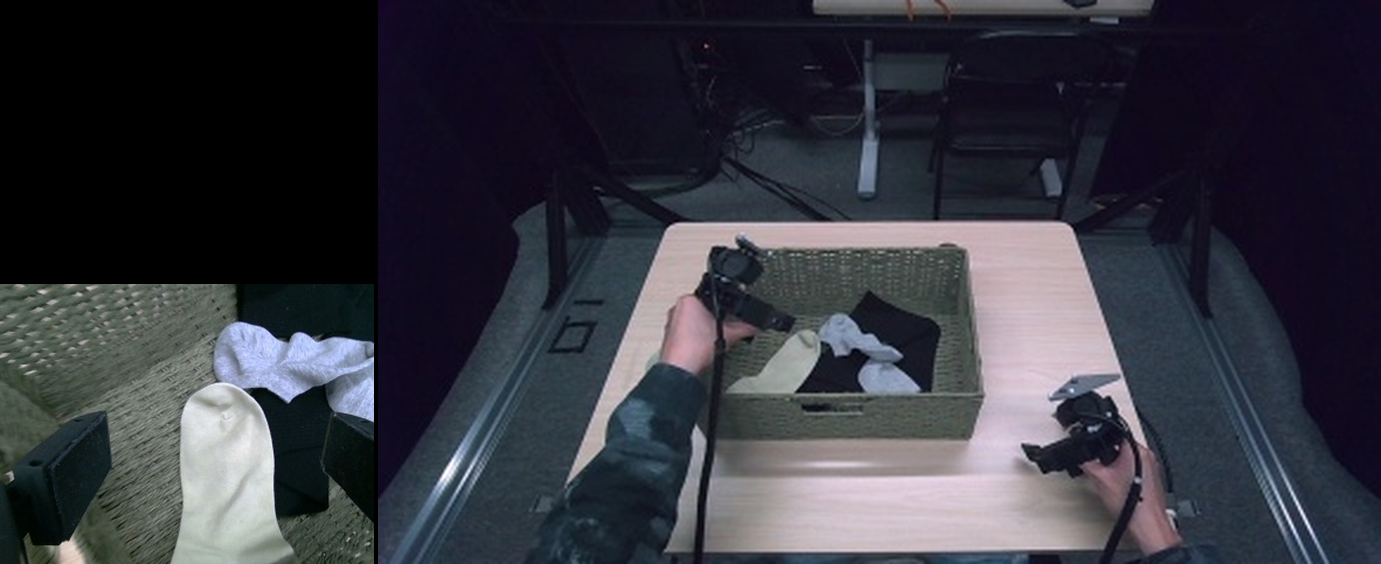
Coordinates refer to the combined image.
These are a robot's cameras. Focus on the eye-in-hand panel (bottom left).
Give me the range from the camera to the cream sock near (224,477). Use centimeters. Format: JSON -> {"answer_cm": 20.6}
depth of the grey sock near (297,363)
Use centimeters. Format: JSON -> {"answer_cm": 20.4}
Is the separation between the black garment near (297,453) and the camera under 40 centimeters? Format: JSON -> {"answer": true}
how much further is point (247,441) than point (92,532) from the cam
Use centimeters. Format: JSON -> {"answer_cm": 4.8}
